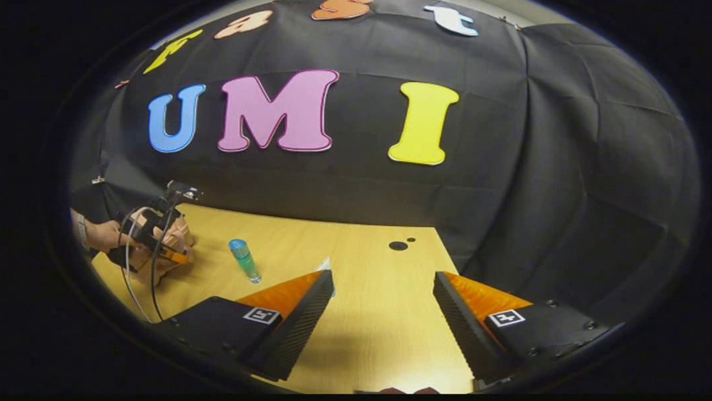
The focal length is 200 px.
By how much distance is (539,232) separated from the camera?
40.7 centimetres

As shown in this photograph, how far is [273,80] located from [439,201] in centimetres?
66.7

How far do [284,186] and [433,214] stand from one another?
49.6cm

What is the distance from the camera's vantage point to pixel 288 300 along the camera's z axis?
0.319 ft

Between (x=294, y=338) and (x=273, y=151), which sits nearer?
(x=294, y=338)

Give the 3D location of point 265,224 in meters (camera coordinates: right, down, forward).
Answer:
(-0.325, 0.091, 0.658)

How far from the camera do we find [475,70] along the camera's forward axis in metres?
0.370

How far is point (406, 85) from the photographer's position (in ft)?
1.400

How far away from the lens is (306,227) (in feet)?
2.137

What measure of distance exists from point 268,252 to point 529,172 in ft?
2.769

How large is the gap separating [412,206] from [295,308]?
1.897 ft

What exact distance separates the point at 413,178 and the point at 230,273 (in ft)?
1.936

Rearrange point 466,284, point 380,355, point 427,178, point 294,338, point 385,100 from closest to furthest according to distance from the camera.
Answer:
point 294,338, point 466,284, point 380,355, point 385,100, point 427,178

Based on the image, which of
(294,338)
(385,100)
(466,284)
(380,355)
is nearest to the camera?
(294,338)

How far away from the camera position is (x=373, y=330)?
283mm

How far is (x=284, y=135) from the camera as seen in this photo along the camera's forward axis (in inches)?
20.18

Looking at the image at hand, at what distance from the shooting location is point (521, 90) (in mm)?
363

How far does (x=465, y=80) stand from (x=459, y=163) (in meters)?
0.298

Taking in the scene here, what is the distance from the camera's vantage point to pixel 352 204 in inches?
24.83

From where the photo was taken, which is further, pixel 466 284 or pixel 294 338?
pixel 466 284

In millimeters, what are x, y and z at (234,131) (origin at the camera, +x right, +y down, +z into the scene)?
(-394, -245, 500)

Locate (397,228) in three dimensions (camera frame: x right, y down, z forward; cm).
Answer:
(14.0, 10.8, 66.6)

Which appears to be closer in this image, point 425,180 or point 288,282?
point 288,282
